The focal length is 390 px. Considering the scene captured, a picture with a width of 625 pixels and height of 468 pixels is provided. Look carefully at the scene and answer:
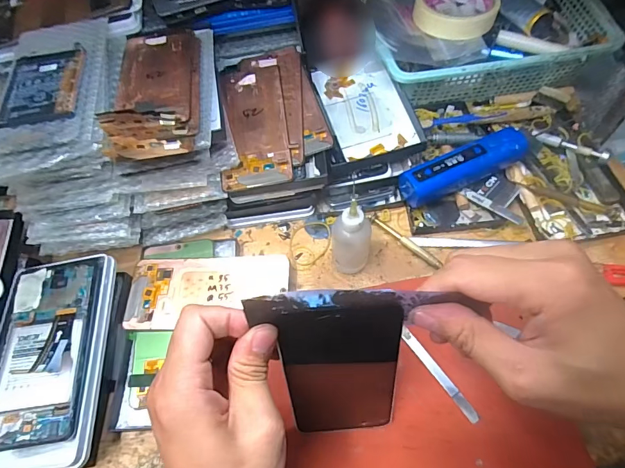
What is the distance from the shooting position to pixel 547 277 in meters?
0.177

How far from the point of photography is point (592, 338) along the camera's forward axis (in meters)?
0.171

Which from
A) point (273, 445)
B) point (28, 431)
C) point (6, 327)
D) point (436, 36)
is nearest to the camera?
point (273, 445)

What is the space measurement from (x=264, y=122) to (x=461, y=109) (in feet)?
0.819

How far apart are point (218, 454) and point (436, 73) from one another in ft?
1.347

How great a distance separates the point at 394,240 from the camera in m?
0.413

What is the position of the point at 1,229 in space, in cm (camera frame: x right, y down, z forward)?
(-31.6, -0.5, 39.6)

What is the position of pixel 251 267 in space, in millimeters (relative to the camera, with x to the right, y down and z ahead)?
(-62, 33, 391)

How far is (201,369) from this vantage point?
205 millimetres

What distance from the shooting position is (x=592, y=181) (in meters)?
0.416

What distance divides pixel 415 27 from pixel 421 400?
40.0 cm

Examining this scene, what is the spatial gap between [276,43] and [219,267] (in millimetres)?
273

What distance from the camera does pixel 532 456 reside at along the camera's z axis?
0.304 m

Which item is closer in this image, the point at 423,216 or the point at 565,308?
the point at 565,308

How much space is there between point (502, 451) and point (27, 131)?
0.459 meters

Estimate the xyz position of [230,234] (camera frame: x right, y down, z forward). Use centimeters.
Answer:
(-9.0, 0.0, 43.1)

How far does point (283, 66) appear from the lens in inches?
16.80

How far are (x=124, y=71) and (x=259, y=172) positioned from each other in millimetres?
164

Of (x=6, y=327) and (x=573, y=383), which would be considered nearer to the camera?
(x=573, y=383)

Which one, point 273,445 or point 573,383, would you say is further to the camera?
point 273,445

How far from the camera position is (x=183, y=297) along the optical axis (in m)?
0.378

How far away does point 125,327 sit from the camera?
36.7cm

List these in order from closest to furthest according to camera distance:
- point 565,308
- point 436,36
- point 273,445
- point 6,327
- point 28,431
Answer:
point 565,308 → point 273,445 → point 28,431 → point 6,327 → point 436,36
